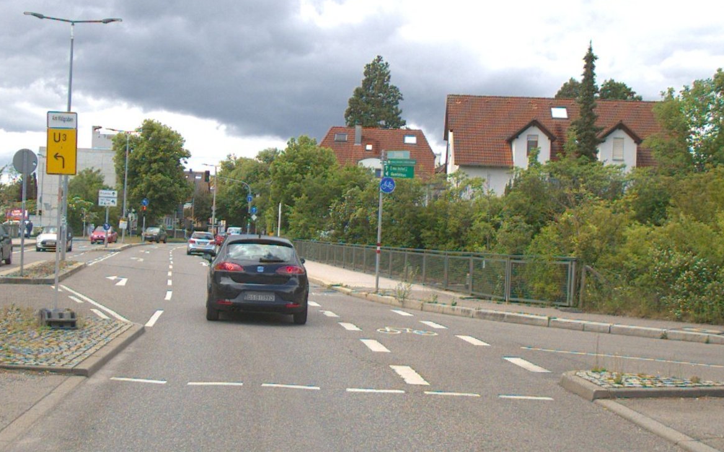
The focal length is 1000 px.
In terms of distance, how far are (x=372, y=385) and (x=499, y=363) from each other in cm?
311

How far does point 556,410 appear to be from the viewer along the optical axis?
30.8 ft

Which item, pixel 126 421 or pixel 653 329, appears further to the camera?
pixel 653 329

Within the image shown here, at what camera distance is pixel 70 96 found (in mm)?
34561

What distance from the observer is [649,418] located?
8.93 metres

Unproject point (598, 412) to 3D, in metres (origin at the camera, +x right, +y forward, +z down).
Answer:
(2.15, 9.32, 1.62)

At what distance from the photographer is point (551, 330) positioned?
18.7 metres

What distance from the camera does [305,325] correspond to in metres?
16.7

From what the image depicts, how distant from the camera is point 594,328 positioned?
1866 centimetres

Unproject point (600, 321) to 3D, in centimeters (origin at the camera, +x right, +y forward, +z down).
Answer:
(446, 1921, 171)

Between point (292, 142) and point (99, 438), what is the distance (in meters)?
63.7

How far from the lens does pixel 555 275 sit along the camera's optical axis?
23.2 m

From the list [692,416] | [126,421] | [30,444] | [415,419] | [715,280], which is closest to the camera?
[30,444]

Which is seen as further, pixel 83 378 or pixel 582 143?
pixel 582 143

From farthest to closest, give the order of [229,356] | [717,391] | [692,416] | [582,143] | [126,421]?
[582,143], [229,356], [717,391], [692,416], [126,421]

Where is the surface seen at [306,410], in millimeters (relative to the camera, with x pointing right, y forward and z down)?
(-480, 8625, 1522)

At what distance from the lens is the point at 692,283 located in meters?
20.2

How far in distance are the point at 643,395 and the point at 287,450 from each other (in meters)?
4.54

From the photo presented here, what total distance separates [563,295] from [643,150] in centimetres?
4858

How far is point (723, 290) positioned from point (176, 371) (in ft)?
42.4

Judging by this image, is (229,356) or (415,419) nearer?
(415,419)

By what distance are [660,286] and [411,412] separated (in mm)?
13237

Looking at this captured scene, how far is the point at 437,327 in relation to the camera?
708 inches
